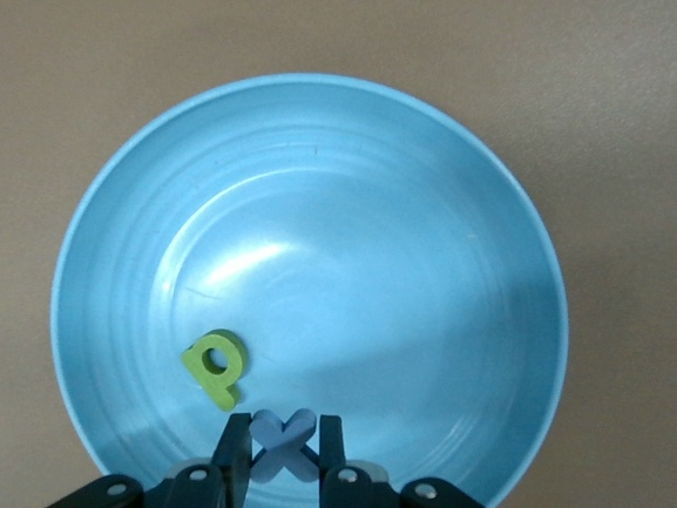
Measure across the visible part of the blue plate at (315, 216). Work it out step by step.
Actual size ~ 19.1 cm
Edge pixels: (57, 270), (564, 299)
Apparent size = sqrt((564 - 57)**2 + (299 - 270)**2) = 508 px
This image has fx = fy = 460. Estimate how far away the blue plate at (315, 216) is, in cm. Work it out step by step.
Distance = focal length * actual size / apparent size = 460 * 19.1 / 508 = 17.3 cm
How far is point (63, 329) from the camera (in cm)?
18.3
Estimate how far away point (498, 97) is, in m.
0.180
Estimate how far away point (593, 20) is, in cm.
17.3
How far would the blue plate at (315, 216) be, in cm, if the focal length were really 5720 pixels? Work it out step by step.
Distance = focal length * actual size / apparent size = 5720 * 19.1 / 508 = 215.1 cm
